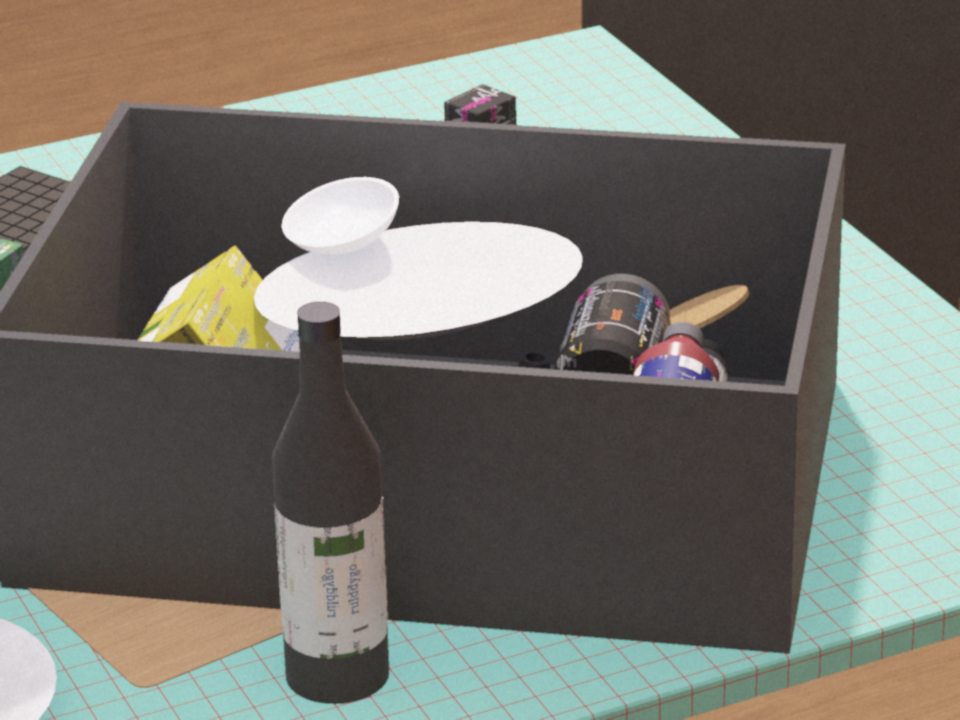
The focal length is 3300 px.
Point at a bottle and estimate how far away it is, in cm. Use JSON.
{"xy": [329, 528], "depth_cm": 229.7}
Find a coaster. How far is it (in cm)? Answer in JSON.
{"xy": [709, 306], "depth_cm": 264.0}
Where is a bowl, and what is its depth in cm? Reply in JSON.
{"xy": [341, 215], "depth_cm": 268.0}
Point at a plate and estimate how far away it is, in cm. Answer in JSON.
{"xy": [425, 279], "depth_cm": 261.0}
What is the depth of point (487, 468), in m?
2.380
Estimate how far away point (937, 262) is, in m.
4.332
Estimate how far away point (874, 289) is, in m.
2.892
